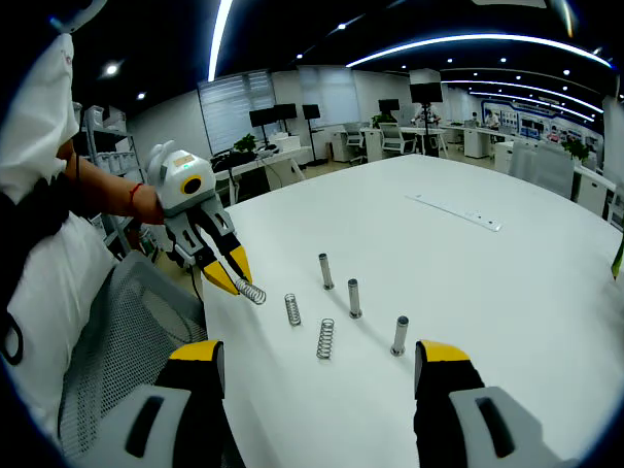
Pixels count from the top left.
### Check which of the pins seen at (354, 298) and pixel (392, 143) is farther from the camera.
pixel (392, 143)

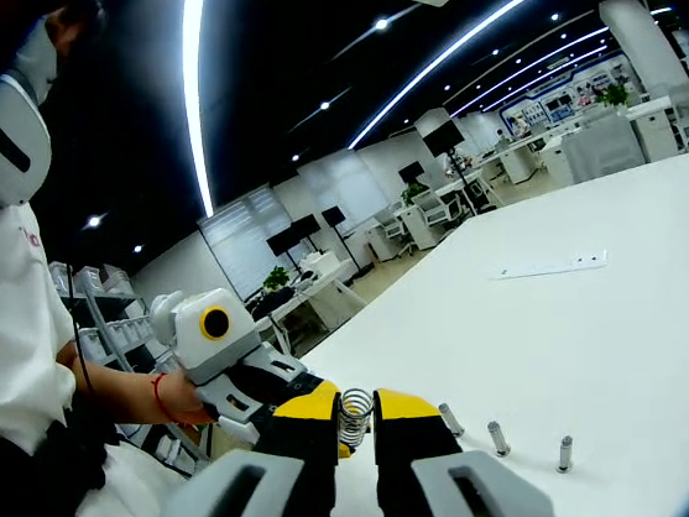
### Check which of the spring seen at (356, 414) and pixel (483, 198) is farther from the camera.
pixel (483, 198)

